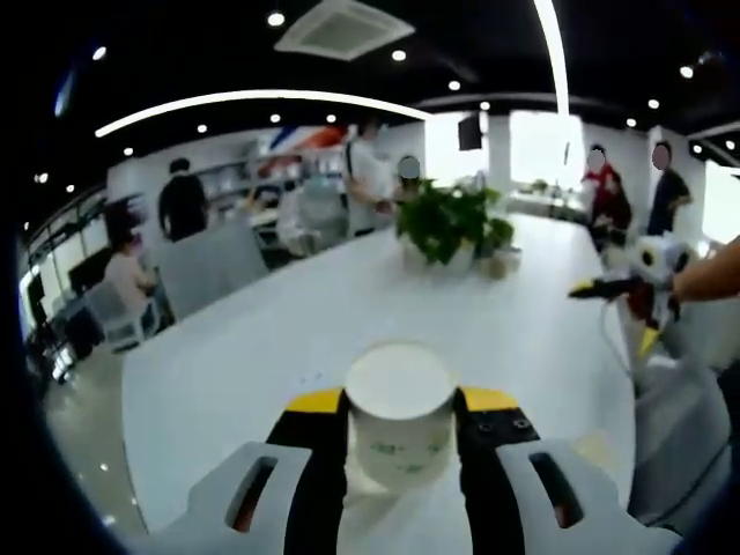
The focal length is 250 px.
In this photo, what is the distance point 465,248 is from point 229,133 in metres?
5.014

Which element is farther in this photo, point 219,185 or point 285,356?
point 219,185

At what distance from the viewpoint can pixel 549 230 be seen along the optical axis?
1.286m

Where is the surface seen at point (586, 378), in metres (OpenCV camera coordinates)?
(0.373, 0.182, 0.343)

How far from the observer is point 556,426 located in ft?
0.913

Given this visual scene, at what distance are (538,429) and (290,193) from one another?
8.822 ft

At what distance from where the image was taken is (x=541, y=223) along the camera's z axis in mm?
1445

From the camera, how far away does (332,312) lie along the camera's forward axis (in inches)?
25.02

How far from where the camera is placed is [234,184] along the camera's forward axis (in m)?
3.663

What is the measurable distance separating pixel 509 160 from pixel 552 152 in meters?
0.980

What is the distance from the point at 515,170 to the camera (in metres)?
4.291

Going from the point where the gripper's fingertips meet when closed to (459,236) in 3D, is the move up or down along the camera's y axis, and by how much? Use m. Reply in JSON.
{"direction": "up", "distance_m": 0.192}

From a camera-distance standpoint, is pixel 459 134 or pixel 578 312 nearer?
pixel 578 312

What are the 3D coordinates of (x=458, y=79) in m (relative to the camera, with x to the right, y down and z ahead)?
(1.133, -3.621, 3.108)

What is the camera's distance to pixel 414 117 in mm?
4811

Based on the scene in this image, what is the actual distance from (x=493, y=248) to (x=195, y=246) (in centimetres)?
106.2

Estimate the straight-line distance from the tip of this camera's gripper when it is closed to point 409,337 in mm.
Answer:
411

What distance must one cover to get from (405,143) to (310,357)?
5.907 m

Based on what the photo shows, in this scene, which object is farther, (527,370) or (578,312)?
(578,312)

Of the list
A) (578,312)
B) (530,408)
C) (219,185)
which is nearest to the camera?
(530,408)

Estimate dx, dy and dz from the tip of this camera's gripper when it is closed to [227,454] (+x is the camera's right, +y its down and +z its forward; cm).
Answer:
(-26.5, 22.3, 13.0)

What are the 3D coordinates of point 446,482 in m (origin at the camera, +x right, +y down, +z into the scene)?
(0.068, 0.257, 0.238)

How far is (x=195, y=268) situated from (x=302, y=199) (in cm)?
189.4

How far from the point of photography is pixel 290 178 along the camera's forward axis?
4.557 meters

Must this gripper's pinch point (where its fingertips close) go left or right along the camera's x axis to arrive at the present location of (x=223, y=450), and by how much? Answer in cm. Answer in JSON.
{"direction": "left", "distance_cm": 27.6}

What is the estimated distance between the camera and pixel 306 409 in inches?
3.41

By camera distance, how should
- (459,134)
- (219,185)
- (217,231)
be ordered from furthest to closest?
(219,185) → (459,134) → (217,231)
